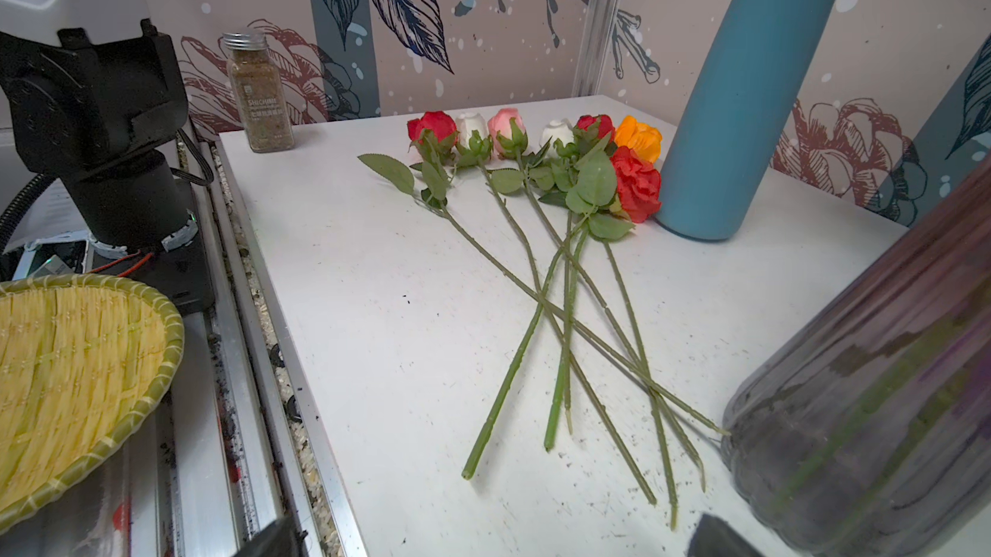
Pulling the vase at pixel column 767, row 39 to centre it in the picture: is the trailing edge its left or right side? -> right
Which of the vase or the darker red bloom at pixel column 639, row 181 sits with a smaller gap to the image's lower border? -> the darker red bloom
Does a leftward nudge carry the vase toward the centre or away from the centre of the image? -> toward the centre
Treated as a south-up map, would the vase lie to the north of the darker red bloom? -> no
